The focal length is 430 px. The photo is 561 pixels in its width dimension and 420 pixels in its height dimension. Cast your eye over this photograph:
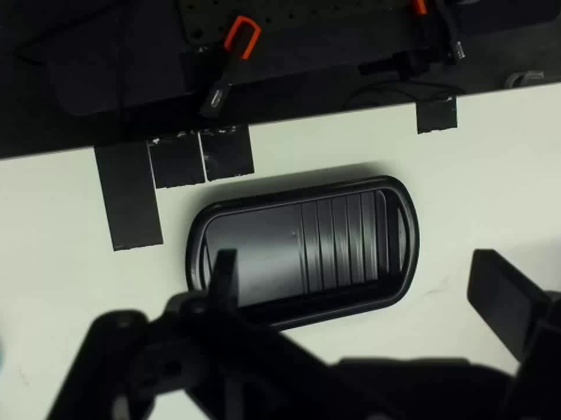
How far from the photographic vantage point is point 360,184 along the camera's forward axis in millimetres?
465

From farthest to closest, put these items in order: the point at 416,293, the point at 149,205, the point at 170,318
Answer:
1. the point at 416,293
2. the point at 149,205
3. the point at 170,318

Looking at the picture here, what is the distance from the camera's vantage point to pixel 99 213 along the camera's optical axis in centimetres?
42.5

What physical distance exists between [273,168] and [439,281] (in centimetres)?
25.9

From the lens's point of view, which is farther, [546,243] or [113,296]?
[546,243]

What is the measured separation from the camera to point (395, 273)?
1.650ft

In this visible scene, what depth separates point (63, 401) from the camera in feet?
0.269

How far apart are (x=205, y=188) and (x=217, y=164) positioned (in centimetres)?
2.8

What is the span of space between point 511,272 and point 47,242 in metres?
0.416

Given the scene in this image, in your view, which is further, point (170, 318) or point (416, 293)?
point (416, 293)

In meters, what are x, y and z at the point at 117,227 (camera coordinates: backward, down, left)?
(-0.433, 0.018, 0.167)

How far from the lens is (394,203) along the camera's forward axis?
1.588 feet

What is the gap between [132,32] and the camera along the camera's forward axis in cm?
44.1

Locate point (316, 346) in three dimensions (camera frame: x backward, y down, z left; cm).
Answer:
(-51.8, 16.5, -4.3)

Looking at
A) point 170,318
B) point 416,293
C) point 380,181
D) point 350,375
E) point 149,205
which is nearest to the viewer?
point 350,375

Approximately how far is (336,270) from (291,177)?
0.121m

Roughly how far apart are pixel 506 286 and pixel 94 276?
40.3cm

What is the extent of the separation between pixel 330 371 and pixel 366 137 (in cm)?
41.4

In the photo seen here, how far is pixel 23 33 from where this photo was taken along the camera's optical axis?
1031mm

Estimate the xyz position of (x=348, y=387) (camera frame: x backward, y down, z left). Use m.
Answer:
(-0.078, 0.032, -0.012)

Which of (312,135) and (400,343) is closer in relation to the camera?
(312,135)

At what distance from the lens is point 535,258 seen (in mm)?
570

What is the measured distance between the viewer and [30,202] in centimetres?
40.8
